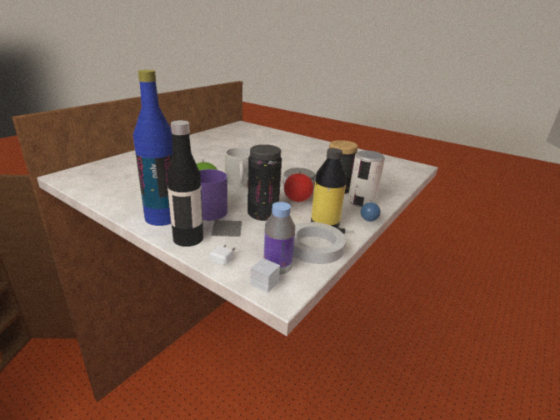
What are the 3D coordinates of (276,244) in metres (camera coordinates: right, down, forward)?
(-0.006, 0.057, 0.592)

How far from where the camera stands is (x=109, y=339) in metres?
1.296

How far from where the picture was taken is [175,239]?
2.220ft

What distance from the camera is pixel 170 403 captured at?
1.367 meters

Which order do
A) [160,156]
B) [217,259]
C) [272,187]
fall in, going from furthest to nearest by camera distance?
[272,187] > [160,156] > [217,259]

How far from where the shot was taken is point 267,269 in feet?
1.887

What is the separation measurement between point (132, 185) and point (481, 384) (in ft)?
5.260

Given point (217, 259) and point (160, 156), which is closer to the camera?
point (217, 259)

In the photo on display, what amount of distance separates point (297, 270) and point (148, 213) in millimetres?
331

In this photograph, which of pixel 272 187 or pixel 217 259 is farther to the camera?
pixel 272 187

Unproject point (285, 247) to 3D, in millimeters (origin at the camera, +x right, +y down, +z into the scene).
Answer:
(9, 62, 596)

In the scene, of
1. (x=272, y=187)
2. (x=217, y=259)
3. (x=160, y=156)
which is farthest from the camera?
(x=272, y=187)

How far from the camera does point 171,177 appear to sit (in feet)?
2.016

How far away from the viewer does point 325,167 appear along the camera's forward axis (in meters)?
0.711

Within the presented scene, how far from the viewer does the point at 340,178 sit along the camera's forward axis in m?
0.708

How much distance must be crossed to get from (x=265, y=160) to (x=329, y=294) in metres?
1.431

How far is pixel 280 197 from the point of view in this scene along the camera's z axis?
887 mm

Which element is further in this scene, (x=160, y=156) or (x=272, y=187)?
(x=272, y=187)

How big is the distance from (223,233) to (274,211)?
180 millimetres

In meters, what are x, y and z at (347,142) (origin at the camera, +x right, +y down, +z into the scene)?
(0.168, -0.171, 0.912)

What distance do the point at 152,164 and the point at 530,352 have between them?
1.917 metres

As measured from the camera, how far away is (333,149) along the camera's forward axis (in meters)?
0.713

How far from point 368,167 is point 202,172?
374 millimetres
